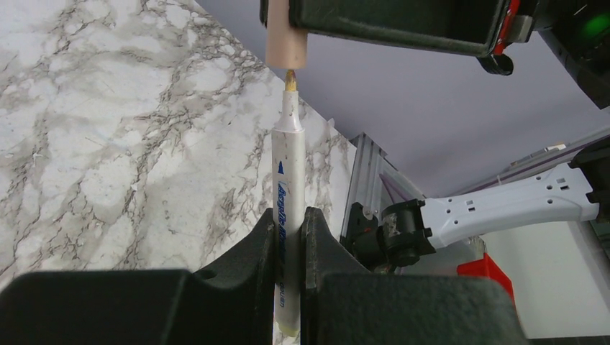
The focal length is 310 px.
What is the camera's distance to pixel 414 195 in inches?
32.09

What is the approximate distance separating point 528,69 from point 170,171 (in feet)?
2.080

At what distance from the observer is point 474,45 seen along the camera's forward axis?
0.382 ft

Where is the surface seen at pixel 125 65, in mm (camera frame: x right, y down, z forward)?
(-244, -149, 414)

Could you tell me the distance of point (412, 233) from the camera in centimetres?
44.9

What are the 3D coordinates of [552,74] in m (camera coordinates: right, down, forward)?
(0.448, -0.187, 0.566)

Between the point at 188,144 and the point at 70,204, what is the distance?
0.519ft

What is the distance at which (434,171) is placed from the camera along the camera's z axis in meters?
0.789

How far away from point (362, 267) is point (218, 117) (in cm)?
44.6

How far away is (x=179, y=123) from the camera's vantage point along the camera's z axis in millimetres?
430

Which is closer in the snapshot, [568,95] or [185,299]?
[185,299]

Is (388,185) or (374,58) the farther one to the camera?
(388,185)

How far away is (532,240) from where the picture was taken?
7.222 feet

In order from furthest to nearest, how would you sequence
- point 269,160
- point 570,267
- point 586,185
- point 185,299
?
point 570,267, point 269,160, point 586,185, point 185,299

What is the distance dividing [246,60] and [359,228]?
1.263 ft

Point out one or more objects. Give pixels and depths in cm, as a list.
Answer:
- pale pink cap (286,39): 9.0 cm
- white pen (290,180): 11.0 cm

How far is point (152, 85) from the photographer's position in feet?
1.405

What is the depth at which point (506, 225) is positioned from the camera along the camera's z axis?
1.339 ft
